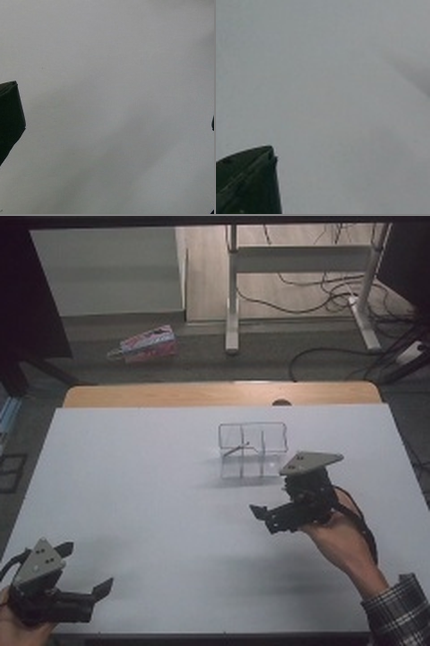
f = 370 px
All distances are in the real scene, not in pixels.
range the spot at [350, 67] to the spot at [320, 79]:
2.3 cm.
the spot at [306, 126] / the spot at [340, 43] distance:
7.7 cm.
the spot at [340, 43] minus the spot at [257, 192] depth:
20.4 cm.
depth reading for the spot at [306, 126]:
24.8 cm.
far object the spot at [350, 67] vs the spot at [427, 194]:
The spot at [350, 67].
the spot at [293, 99] distance from lens:
26.5 cm.
